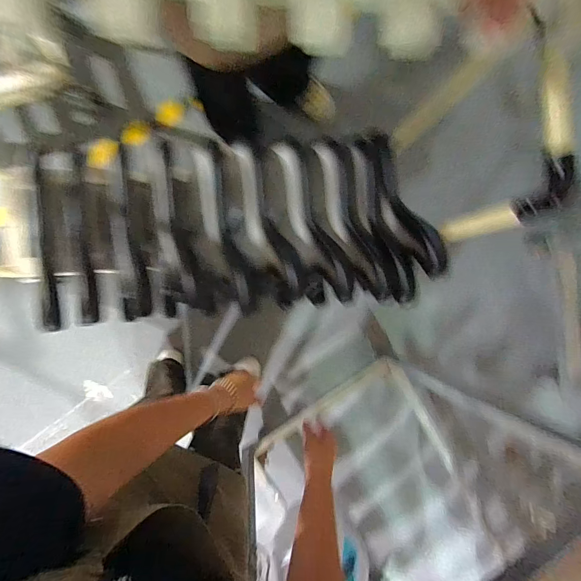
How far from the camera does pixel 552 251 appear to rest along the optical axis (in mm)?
1138

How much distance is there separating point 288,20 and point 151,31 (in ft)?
0.502

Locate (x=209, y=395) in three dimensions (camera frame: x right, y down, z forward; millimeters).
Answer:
(-114, 148, 452)

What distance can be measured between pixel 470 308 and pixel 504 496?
0.668 meters

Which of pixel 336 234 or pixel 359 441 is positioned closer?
pixel 336 234

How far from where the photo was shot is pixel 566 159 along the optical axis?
1.407 ft

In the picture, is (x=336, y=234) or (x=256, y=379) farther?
(x=256, y=379)

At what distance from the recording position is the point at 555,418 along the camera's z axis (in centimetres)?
111.5

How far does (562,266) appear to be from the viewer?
111.6 centimetres

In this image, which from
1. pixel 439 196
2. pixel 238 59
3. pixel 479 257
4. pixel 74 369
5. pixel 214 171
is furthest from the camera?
pixel 439 196

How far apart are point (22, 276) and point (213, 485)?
89.4cm

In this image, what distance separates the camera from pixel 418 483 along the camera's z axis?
1173mm

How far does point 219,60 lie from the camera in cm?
63.1

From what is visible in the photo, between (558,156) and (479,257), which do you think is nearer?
(558,156)

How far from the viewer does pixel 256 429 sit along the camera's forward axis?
107.8 cm

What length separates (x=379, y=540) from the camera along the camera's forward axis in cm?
113.3

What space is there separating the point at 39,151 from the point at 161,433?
122.7cm

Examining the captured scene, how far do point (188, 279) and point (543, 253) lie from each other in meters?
1.233

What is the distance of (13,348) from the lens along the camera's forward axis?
1045mm

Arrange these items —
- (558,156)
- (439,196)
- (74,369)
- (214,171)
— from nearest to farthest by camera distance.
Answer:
(558,156) < (214,171) < (74,369) < (439,196)

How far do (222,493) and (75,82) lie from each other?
115.9cm

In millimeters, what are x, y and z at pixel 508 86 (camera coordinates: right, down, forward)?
(707, -661, 1037)

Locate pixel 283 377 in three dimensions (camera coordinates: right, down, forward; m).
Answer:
(-0.024, 0.312, 1.150)
